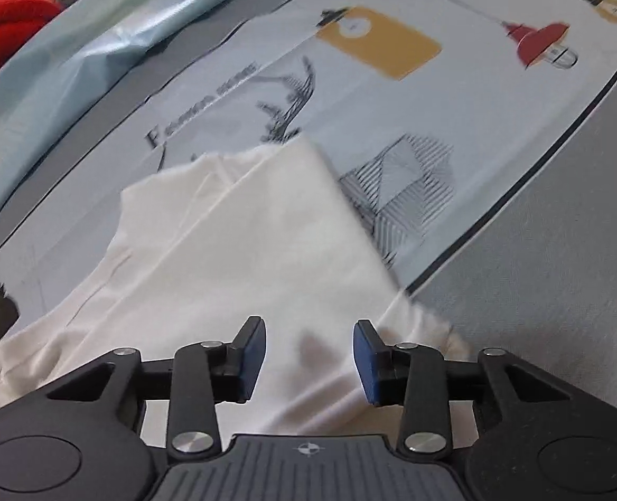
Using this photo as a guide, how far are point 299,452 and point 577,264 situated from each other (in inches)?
8.16

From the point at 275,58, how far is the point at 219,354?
0.319 m

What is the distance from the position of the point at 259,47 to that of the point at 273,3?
0.284 ft

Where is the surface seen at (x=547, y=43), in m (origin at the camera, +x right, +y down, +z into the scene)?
(0.208, -0.178, 0.262)

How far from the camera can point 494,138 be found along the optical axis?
241mm

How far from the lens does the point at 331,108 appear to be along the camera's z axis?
0.292 metres

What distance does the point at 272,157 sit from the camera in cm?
25.9

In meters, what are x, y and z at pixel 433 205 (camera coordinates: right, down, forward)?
(0.077, -0.027, 0.235)

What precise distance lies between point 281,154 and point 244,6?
0.281 metres

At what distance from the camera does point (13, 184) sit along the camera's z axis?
398 mm

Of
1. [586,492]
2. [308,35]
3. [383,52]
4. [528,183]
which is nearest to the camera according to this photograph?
[586,492]

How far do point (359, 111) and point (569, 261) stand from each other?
0.182 metres

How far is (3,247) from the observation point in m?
0.361

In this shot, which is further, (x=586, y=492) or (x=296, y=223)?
(x=296, y=223)

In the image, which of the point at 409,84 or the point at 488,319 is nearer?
the point at 488,319

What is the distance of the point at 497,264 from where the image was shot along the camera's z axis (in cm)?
20.8

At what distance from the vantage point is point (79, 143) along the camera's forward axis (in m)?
0.388

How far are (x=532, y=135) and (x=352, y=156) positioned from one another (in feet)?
0.426

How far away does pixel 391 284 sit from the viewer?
0.202 m

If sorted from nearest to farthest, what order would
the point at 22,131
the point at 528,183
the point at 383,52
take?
the point at 528,183
the point at 383,52
the point at 22,131

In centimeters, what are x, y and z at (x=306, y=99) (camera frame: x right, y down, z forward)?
(-0.2, -12.2, 30.5)

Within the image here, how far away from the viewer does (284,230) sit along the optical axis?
0.230 metres

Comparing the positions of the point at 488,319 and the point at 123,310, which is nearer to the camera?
the point at 488,319
